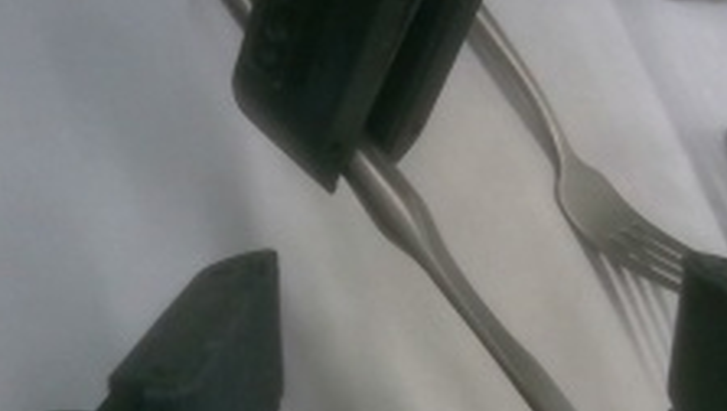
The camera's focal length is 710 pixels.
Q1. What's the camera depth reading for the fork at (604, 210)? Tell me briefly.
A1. 20.5 cm.

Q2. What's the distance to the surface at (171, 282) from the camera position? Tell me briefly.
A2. About 15.0 cm.

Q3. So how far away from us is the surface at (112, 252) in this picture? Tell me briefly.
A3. About 14.8 cm from the camera.

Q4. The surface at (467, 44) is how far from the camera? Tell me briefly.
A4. 21.7 cm.

